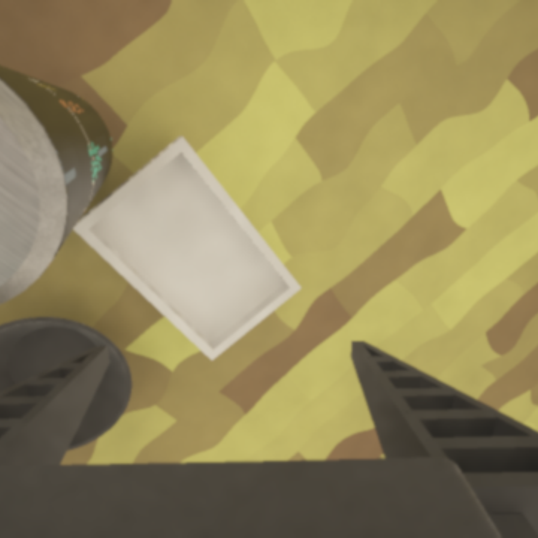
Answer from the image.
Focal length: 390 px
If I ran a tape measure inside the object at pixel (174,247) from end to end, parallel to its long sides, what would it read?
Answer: ~10.0 centimeters.
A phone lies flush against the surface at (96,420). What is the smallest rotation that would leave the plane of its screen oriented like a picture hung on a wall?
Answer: ~32 degrees.
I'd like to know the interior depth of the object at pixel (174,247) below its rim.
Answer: ~0.8 centimeters.
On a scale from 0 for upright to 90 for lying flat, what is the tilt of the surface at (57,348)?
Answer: ~90 degrees.
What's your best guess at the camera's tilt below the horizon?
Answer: ~63 degrees.
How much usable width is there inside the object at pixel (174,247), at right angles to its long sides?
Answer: ~6.0 centimeters.
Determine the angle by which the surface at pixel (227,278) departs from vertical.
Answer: ~90 degrees.
